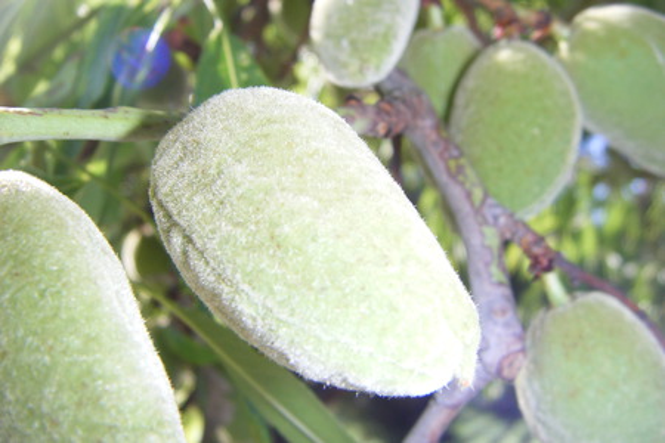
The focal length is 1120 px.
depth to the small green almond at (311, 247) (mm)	108
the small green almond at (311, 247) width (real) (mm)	22
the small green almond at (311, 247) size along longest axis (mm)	38
